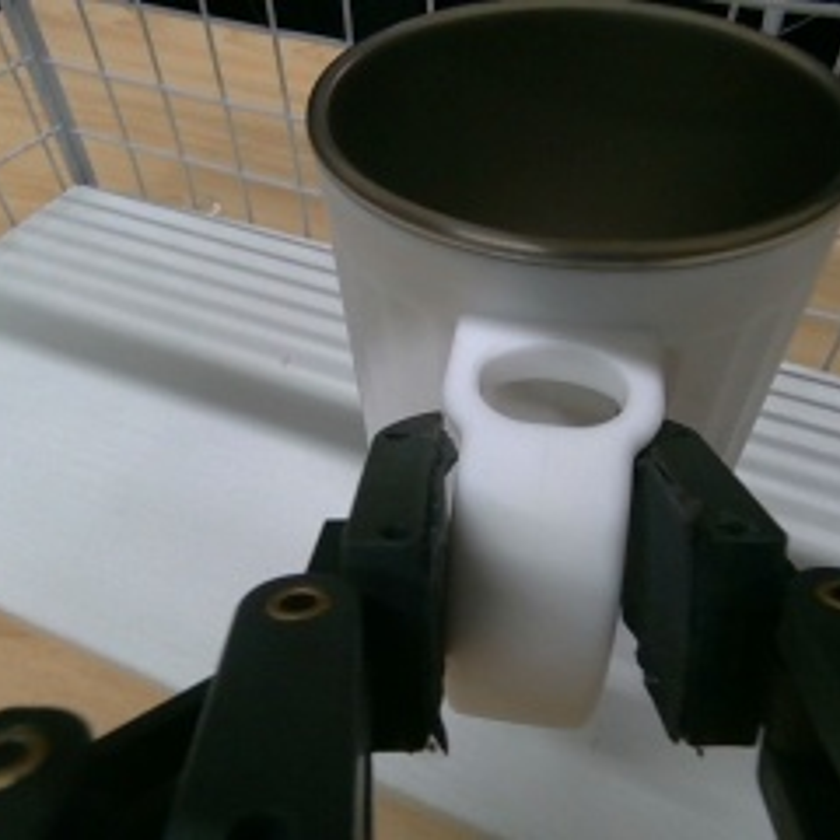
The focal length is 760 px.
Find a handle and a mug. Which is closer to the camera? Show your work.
Handle: pixel (537, 551), depth ≈ 7.9 cm
Mug: pixel (596, 159), depth ≈ 16.3 cm
Compare the depths: 7.9 < 16.3
Answer: handle
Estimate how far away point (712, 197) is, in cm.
15.2
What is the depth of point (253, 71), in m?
0.400
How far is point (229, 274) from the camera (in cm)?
25.9
